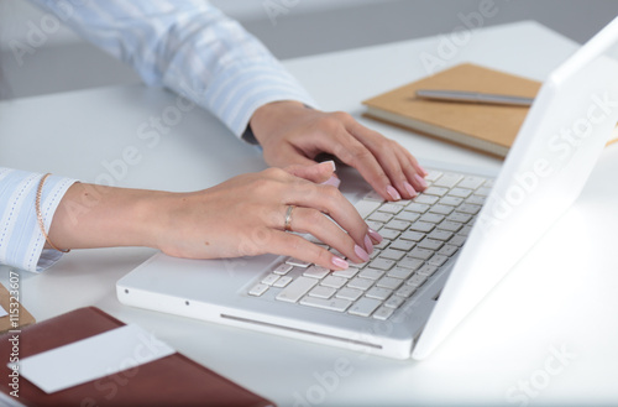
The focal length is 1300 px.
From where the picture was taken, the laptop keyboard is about 98.6 centimetres away.
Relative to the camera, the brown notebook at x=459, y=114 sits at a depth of 127.6 centimetres.
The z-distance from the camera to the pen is 130.3 centimetres.
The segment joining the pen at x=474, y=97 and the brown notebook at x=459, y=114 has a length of 3.8 centimetres.
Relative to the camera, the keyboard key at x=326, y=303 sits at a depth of 92.2 centimetres.
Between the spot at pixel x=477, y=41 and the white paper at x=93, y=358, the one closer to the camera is the white paper at x=93, y=358.
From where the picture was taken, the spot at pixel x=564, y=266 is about 100.5 centimetres away.
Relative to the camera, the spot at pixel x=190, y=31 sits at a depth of 142.0 centimetres.
